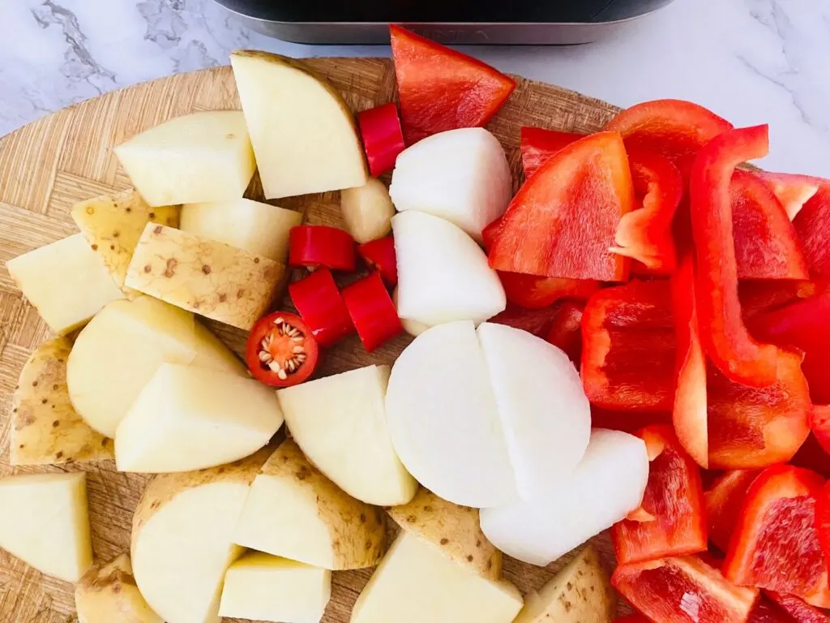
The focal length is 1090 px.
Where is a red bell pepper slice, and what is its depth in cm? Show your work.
Pixel: (725, 260)
Edges: (717, 138), (737, 382)
Size in pixels = sqrt((737 - 717)^2 + (382 - 138)^2) = 245 px
Real size: about 6.3 cm
Distance from the camera = focal length * real size / size in pixels = 1090 * 6.3 / 245 = 28.0 cm
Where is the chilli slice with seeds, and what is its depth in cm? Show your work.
Pixel: (281, 350)
Edges: (275, 312), (288, 386)
Size in pixels = sqrt((288 - 275)^2 + (386 - 312)^2) = 75 px
Real size: about 2.1 cm
Distance from the camera = focal length * real size / size in pixels = 1090 * 2.1 / 75 = 30.5 cm
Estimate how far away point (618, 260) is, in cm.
29.0
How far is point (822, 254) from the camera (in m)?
0.299
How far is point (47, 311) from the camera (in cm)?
30.7
